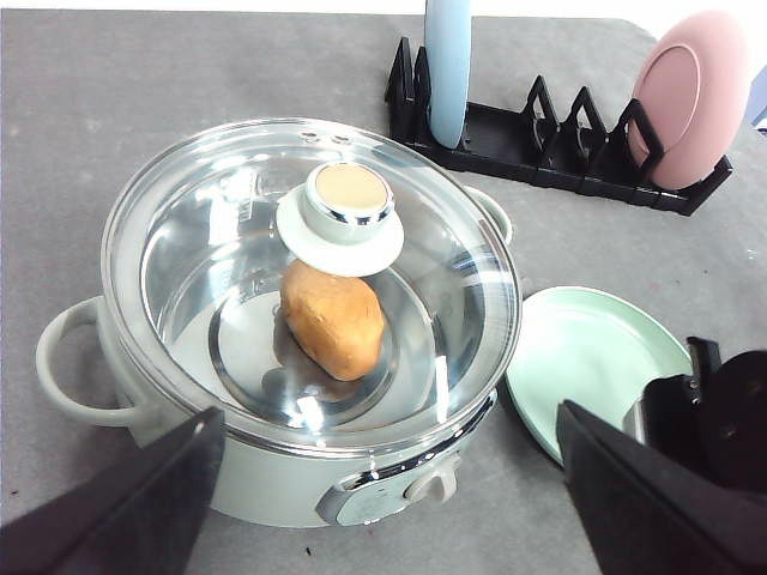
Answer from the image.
Query: Is the lid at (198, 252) narrow enough for a parallel gripper with a 100 mm stroke?
A: No
B: Yes
Result: A: No
Query: If the plate at (590, 347) stays put, does the lid need a nudge closer to the camera or farther from the camera to meet it?
A: closer
B: farther
Result: B: farther
Query: With the lid as the reference, is the plate at (590, 347) down or up on screen?
A: up
B: down
Result: B: down
Query: Which way, left or right, should the plate at (590, 347) be dragged across the image to reach the lid?
A: right
B: left
Result: B: left
